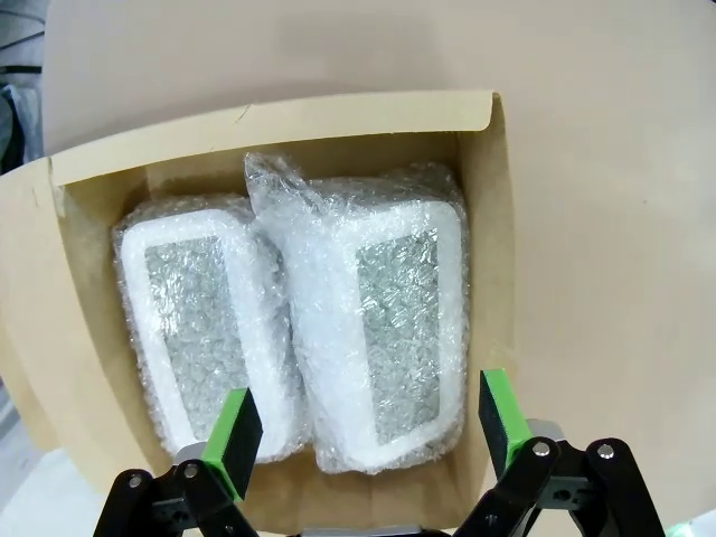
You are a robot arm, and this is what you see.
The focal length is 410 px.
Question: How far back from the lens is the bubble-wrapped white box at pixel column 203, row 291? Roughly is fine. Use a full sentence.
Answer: In camera coordinates, the bubble-wrapped white box at pixel column 203, row 291 has a depth of 0.18 m.

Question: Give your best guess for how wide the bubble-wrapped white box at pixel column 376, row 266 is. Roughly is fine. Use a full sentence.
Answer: The width of the bubble-wrapped white box at pixel column 376, row 266 is 0.08 m.

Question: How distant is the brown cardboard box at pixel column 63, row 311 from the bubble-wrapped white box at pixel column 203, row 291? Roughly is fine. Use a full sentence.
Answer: The straight-line distance between the bubble-wrapped white box at pixel column 203, row 291 and the brown cardboard box at pixel column 63, row 311 is 0.08 m.

